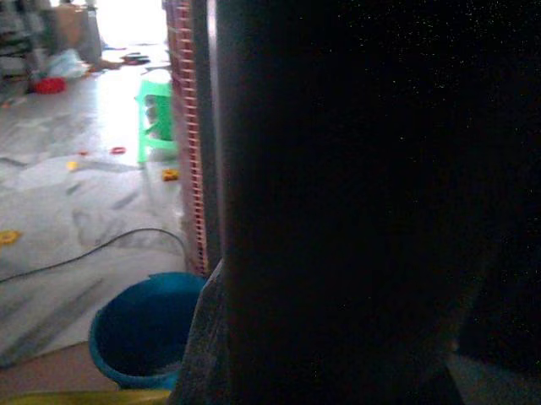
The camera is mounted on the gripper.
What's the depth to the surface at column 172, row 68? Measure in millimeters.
Looks like 783 millimeters.

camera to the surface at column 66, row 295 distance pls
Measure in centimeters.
The surface at column 66, row 295 sits about 100.7 centimeters away.

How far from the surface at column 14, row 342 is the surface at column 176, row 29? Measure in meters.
I'd say 0.876 meters.

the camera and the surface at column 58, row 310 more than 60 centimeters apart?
yep

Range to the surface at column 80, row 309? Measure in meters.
I'd say 0.971 meters.

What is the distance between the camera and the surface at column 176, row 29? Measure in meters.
About 0.688 meters from the camera.

